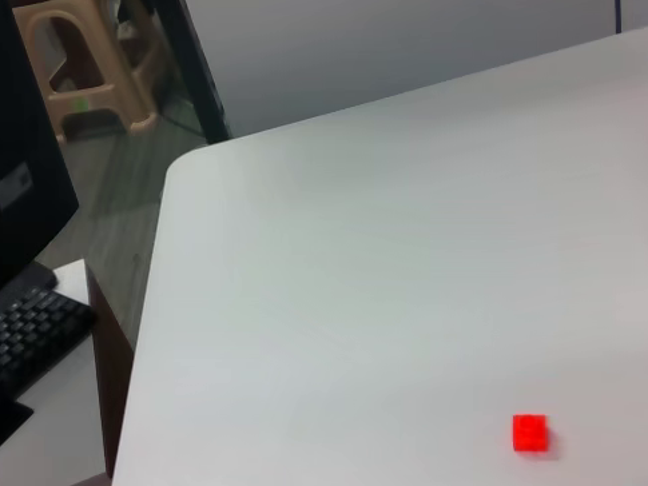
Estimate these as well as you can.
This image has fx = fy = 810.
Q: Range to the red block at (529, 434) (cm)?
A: Roughly 39.2 cm.
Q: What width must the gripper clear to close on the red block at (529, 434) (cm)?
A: That'd be about 1.6 cm.
